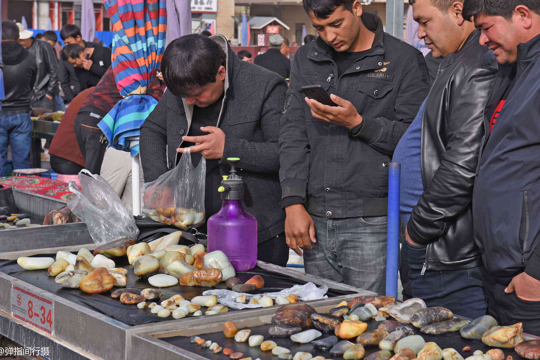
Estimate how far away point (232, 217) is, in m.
2.125
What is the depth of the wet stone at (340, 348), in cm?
142.3
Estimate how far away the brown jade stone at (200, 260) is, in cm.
207.4
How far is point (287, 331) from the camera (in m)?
1.522
